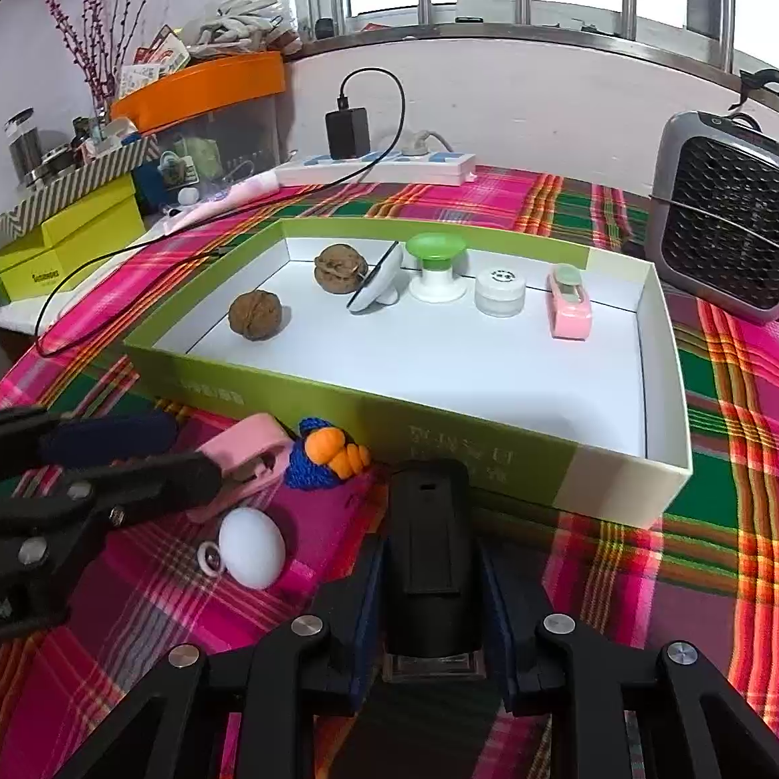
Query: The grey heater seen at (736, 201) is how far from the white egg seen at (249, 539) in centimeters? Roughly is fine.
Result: 30 centimetres.
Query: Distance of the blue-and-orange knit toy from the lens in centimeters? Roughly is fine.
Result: 13 centimetres.
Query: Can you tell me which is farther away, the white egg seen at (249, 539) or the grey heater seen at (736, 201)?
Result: The grey heater.
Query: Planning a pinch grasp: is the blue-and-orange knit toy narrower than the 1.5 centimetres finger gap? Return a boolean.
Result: False
